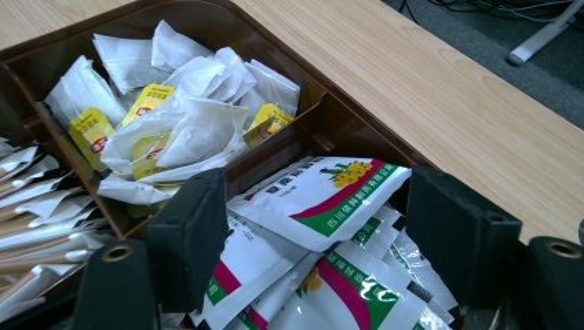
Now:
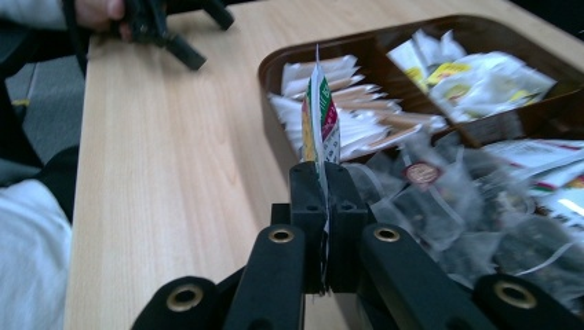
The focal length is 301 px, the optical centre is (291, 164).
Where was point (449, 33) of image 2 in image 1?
[163, 24]
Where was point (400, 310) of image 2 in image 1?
on the gripper
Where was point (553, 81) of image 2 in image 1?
[296, 87]
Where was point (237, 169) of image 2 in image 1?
out of view
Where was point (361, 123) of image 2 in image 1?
out of view
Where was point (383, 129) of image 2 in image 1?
out of view
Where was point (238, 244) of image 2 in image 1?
out of view
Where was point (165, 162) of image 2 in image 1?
out of view
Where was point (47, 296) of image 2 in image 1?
out of view
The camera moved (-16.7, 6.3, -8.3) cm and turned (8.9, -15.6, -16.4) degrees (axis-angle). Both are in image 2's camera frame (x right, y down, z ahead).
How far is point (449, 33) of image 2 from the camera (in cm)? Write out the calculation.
Same point in image 1: (163, 24)
Lens distortion: small
Corrected for the turn = (163, 24) rotated by (-8.9, 15.6, 16.4) degrees = (288, 67)
Parallax in x = 288 - 449 = -161 px
Pixels from centre = 288 - 291 = -3 px
Depth = (focal length * move right - pixels from centre * move ahead) / parallax = (301 * (-16.7) - (-3) * (-8.3)) / (-161) = (-5026.7 - 24.9) / (-161) = -5051.6 / (-161) = 31.4 cm
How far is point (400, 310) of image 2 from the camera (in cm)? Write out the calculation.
Same point in image 1: it moves with the camera, so can't triangulate
Depth by eye: about 5.3 cm
